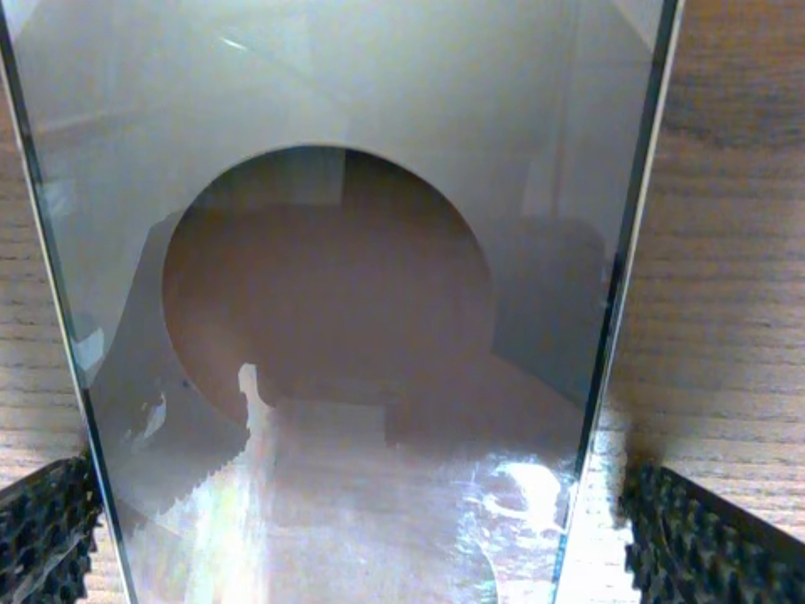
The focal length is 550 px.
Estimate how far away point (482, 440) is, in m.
0.081
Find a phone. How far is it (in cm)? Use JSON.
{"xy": [336, 177], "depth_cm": 6.6}
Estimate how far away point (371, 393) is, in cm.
7.8
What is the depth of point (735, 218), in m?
0.076
